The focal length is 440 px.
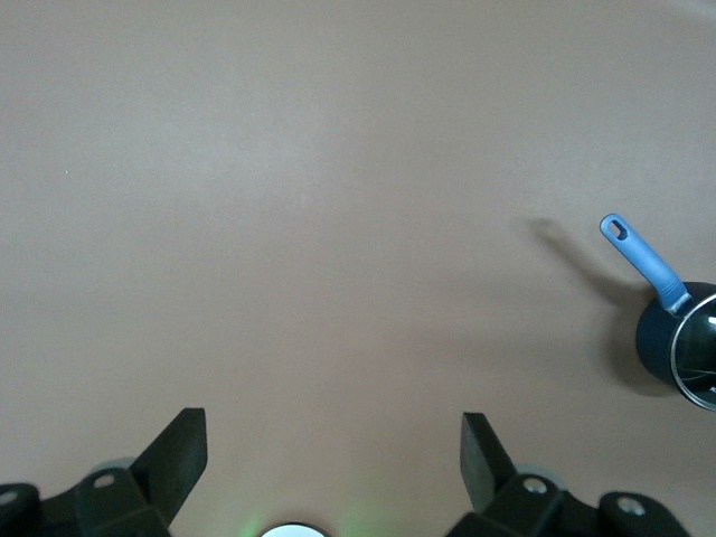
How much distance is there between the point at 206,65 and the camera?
607 millimetres

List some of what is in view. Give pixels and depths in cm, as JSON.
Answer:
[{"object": "pot", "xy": [659, 347], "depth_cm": 58.9}]

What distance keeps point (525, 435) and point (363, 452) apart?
255mm

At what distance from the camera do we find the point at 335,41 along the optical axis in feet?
1.967

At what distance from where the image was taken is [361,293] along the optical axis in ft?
2.127

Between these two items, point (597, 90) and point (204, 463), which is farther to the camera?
point (597, 90)

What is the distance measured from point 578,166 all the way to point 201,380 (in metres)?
0.648

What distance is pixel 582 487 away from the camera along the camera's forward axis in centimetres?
68.3

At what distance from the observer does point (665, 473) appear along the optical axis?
67.8cm

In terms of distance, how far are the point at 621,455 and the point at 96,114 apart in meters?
0.945

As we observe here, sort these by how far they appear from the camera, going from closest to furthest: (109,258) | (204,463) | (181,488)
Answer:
(181,488)
(204,463)
(109,258)

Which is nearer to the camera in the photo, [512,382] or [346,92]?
[346,92]

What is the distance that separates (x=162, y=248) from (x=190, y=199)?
3.38 inches

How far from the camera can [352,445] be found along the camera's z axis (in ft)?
2.239

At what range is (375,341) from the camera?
658 millimetres

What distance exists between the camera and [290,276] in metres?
0.647

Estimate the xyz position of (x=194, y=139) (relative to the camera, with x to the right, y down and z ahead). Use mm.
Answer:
(-241, -193, 621)

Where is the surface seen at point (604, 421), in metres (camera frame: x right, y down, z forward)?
(0.378, 0.230, 0.669)
